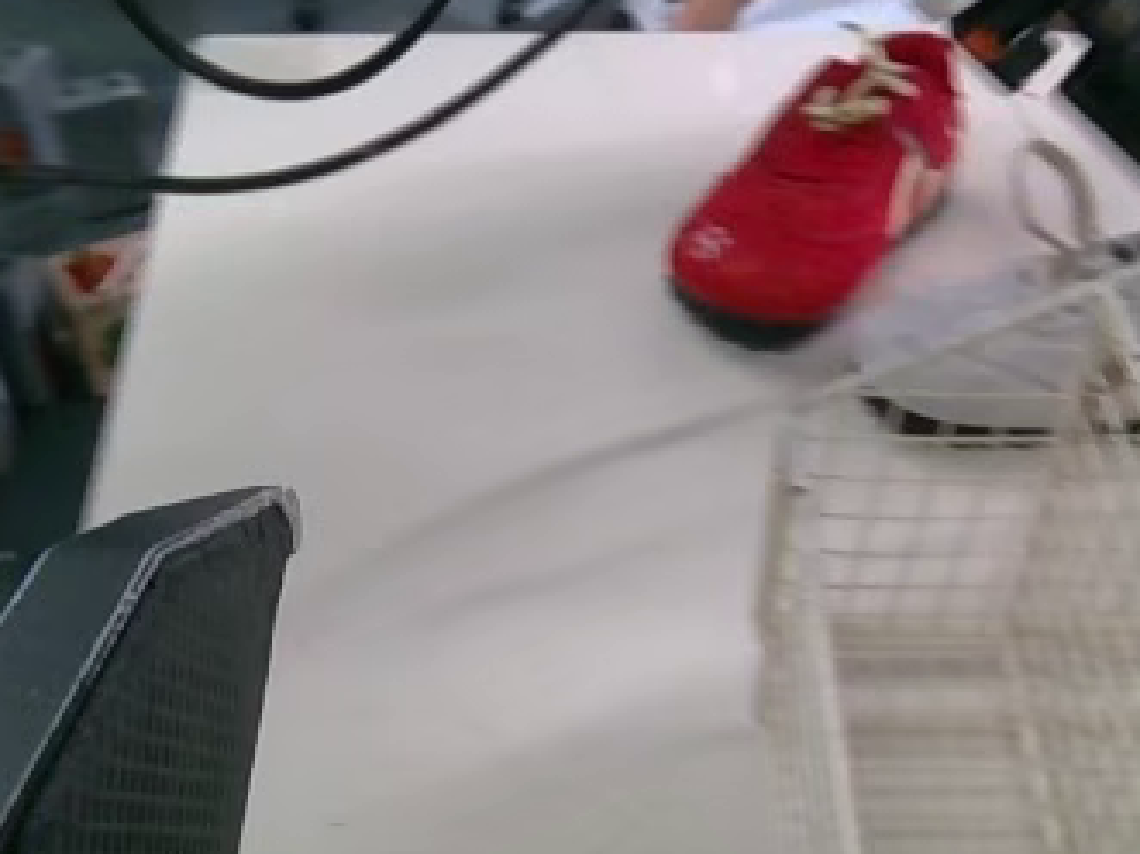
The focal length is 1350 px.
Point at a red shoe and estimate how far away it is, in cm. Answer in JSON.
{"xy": [842, 180], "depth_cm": 49.4}
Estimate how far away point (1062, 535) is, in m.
0.349
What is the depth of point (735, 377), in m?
0.462
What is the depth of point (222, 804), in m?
0.085
